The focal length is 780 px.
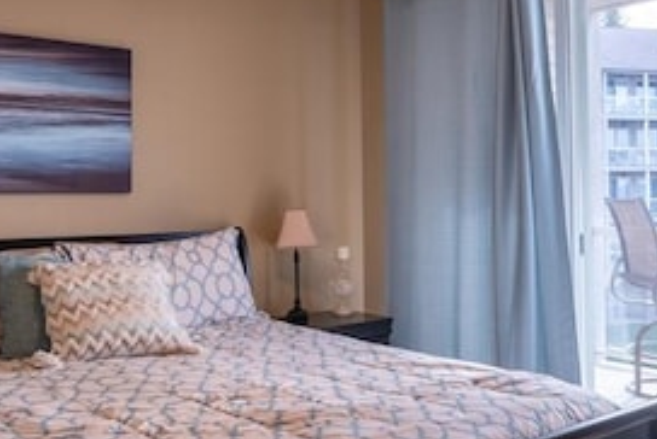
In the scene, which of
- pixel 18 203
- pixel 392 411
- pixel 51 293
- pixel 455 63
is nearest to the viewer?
pixel 392 411

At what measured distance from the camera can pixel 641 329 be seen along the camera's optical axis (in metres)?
3.43

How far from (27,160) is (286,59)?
1.51 meters

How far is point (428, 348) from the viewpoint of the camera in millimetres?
3926

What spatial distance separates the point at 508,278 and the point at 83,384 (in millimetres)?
2001

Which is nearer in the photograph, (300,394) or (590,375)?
(300,394)

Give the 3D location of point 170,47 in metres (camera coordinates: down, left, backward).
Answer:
(-0.83, 0.76, -3.61)

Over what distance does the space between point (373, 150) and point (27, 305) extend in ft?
7.47

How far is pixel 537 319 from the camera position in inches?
136

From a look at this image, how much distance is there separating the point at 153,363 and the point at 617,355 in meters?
2.10

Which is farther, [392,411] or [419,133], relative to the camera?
[419,133]

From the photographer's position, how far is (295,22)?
4.12 metres

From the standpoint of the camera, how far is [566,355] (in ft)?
11.2

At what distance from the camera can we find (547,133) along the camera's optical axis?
343cm

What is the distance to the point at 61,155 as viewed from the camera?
10.6ft

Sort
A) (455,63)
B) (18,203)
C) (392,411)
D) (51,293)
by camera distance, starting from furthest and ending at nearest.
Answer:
(455,63)
(18,203)
(51,293)
(392,411)

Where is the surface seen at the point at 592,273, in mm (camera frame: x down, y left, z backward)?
(233, -1152, -3546)

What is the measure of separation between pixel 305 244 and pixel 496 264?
2.92 feet

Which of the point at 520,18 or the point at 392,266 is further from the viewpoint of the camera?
the point at 392,266

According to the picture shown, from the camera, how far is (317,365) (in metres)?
2.44

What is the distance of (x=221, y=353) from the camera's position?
264cm

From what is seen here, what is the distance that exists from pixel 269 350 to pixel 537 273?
1365 millimetres

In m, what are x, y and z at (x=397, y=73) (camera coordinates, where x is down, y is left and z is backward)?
(-0.77, -0.35, -4.07)
